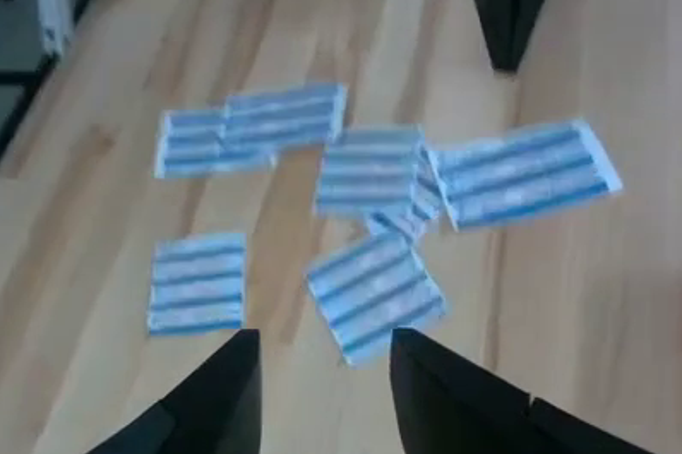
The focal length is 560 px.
With x increasing to the right across the image, is the x-coordinate of the blue-striped packet located at <518, 175> greater than that of the striped packet located at <197, 273>?
yes
Are both of these false from the camera's view: 'the blue-striped packet located at <518, 175> is right of the gripper' and 'the gripper is left of the blue-striped packet located at <518, 175>'?
no
Which of the striped packet located at <197, 273> or the blue-striped packet located at <518, 175> has the larger y coordinate if y increases downward in the image?
the striped packet
After a pan to centre the striped packet located at <197, 273> that goes twice as far as needed, on which side of centre does the striped packet located at <197, 273> end up, left or right?
right
